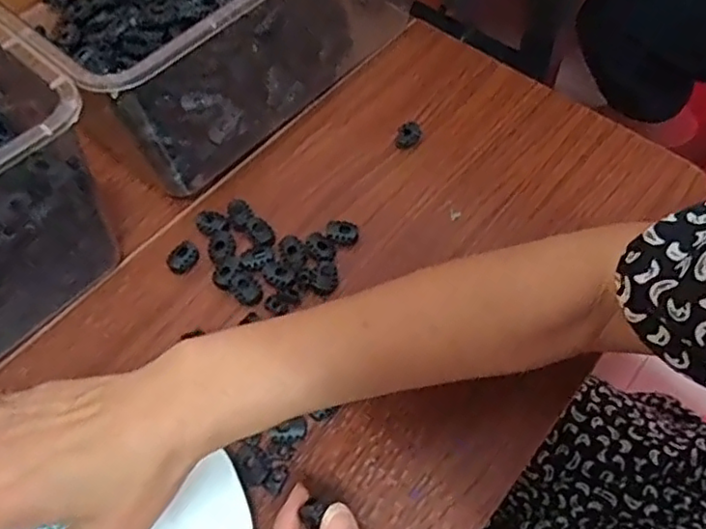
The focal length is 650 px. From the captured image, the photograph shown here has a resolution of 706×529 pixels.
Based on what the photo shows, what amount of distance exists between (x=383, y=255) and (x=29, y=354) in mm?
234

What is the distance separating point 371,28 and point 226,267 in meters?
0.241

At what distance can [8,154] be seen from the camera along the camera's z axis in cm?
31.6

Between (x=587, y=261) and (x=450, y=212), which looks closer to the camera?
(x=587, y=261)

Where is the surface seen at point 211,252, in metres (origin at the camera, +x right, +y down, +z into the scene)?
(-0.095, -0.008, 0.443)

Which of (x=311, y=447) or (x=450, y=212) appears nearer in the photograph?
(x=311, y=447)

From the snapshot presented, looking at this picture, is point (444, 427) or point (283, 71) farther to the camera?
point (283, 71)

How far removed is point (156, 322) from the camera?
1.401 ft

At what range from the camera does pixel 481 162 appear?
0.480 metres

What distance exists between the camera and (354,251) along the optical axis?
0.445 m

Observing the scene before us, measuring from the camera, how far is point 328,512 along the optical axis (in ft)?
1.001

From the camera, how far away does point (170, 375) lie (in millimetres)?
296

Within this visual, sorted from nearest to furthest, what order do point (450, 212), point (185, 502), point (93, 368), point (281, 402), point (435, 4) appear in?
1. point (281, 402)
2. point (185, 502)
3. point (93, 368)
4. point (450, 212)
5. point (435, 4)

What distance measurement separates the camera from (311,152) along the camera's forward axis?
0.493 metres

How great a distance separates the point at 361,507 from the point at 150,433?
0.138 m

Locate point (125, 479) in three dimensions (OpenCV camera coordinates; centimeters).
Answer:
(-9.8, 9.3, 28.6)

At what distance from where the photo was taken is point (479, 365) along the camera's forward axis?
328mm

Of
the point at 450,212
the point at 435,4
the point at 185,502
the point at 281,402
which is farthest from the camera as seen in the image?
the point at 435,4

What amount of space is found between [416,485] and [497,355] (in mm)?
98

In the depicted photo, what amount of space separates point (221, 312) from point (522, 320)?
20.2 centimetres

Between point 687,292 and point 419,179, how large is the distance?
243 millimetres

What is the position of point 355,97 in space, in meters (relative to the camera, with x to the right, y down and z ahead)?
(0.003, -0.132, 0.512)

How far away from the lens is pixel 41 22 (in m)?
0.552
